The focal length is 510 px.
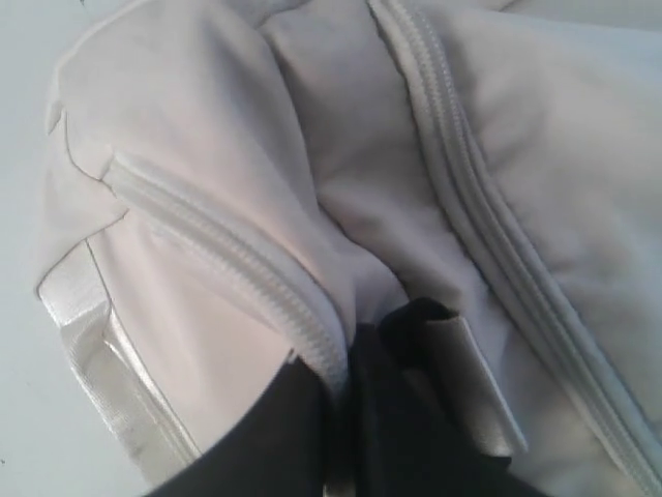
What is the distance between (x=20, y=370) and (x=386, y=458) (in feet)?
0.825

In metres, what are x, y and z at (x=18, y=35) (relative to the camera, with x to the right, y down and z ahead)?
(-0.165, -0.100, 0.272)

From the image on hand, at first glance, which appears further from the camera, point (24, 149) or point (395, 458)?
point (24, 149)

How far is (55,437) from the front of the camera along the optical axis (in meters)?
0.256

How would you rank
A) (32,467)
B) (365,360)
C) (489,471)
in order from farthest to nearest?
(32,467) → (365,360) → (489,471)

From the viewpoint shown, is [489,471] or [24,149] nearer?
[489,471]

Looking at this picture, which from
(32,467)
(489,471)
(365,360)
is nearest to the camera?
(489,471)

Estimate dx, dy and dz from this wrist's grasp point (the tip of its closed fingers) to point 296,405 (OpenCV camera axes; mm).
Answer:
(-7, -3, -38)

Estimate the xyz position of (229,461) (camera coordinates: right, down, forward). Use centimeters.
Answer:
(-1.3, 3.0, 6.6)

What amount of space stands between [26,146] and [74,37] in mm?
65

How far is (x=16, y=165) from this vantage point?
26.5 cm

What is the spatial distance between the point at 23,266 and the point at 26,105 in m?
0.084

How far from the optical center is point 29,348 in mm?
258

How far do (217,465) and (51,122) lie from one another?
24.9 centimetres

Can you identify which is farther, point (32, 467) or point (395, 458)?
point (32, 467)

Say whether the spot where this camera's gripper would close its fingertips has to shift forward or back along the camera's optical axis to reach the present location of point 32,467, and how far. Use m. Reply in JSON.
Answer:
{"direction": "forward", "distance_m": 0.132}

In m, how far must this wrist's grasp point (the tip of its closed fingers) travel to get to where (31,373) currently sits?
0.208

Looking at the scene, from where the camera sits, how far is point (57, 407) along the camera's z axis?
258mm

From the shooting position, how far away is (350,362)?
0.097 metres

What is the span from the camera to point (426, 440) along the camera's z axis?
2.83 inches

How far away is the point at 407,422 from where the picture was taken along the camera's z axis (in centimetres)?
7.6

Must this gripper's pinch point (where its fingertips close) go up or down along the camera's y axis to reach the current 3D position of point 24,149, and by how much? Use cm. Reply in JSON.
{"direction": "up", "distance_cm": 7.1}

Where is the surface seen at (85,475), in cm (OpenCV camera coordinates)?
(-12.2, 12.5, 25.7)

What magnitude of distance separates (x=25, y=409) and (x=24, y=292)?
0.057 meters

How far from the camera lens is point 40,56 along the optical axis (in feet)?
0.897

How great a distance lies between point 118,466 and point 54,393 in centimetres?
4.9

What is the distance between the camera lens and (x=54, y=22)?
27.7 centimetres
